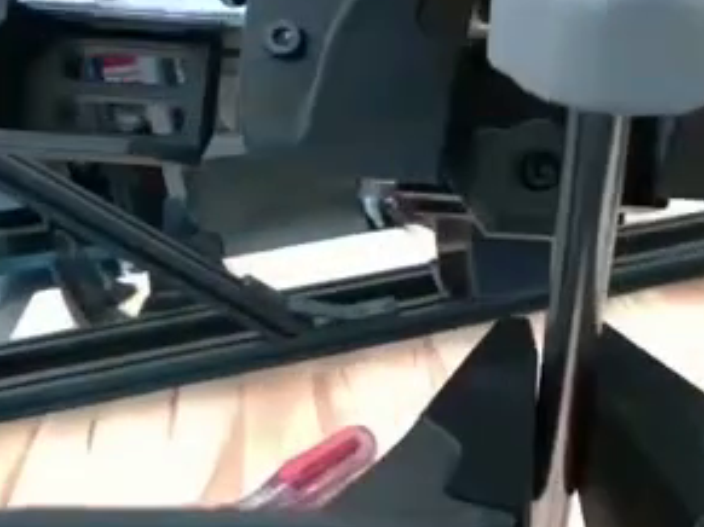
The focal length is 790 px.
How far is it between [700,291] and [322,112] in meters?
0.531

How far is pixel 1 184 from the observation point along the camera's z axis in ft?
1.602

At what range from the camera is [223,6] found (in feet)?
0.421

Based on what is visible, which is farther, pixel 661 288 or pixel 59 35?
pixel 661 288

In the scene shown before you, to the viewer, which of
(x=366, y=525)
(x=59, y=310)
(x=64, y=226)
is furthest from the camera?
(x=59, y=310)

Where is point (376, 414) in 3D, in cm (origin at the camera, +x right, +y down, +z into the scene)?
(1.7, 9.3, 49.7)

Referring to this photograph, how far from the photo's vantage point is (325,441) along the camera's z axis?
449mm

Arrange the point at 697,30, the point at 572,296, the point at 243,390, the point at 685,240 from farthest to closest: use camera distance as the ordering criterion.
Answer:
the point at 685,240 → the point at 243,390 → the point at 572,296 → the point at 697,30

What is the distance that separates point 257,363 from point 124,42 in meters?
0.436

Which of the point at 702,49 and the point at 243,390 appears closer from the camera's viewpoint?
the point at 702,49

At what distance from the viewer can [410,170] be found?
0.354ft

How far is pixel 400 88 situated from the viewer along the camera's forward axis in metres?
0.095

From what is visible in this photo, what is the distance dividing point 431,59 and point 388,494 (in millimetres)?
50

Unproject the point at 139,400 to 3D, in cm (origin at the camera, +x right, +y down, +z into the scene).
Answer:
(-13.8, 8.9, 55.5)

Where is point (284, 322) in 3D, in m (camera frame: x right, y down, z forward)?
(-0.044, 0.040, 0.559)

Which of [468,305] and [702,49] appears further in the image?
[468,305]

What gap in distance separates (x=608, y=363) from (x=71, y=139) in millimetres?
93

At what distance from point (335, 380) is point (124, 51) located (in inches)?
16.29

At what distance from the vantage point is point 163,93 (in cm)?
13.8

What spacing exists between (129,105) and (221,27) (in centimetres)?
2.0

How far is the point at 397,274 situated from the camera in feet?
2.000

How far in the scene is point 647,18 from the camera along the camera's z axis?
0.058 meters

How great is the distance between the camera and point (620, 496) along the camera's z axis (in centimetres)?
7.4
